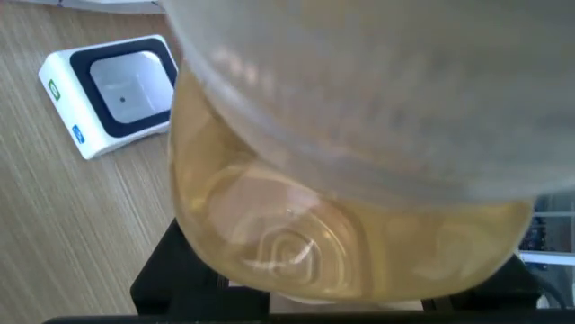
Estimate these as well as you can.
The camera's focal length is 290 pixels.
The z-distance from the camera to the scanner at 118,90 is 28.1 cm.
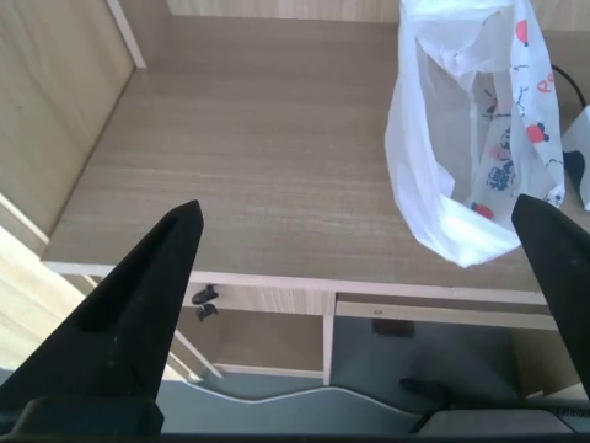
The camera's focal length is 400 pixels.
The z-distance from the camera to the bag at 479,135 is 52.6 cm.
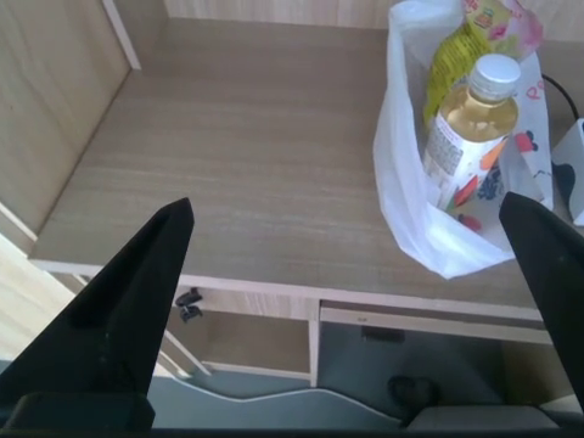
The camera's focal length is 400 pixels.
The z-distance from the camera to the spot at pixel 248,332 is 100.0 cm.
